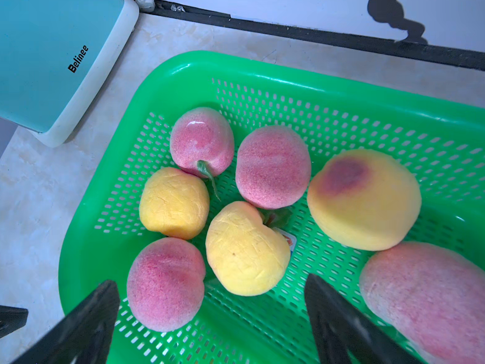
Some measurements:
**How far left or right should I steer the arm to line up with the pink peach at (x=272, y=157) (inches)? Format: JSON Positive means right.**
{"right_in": 2.0}

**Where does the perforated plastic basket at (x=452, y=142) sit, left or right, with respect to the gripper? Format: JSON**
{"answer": "right"}

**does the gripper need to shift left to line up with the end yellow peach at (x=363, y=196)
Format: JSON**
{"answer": false}

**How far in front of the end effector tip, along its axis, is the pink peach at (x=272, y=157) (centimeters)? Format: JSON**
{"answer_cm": 10.5}

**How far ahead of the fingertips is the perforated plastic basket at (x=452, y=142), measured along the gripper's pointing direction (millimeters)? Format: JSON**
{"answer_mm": 74}

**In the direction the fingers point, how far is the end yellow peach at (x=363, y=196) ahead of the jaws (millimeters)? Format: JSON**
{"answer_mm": 69}

